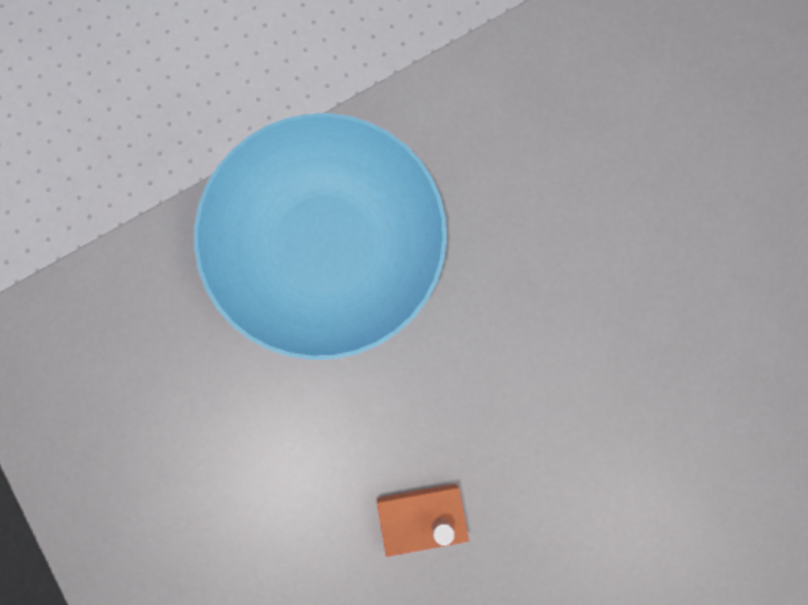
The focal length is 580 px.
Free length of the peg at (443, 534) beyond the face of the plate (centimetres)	2 centimeters
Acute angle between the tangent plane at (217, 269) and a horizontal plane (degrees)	53 deg
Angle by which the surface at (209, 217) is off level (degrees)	57 deg
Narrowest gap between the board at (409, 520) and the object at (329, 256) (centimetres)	11 centimeters
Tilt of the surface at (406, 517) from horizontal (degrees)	0 deg
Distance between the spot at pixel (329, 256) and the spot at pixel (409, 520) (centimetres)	20 centimeters
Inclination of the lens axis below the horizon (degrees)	83 deg
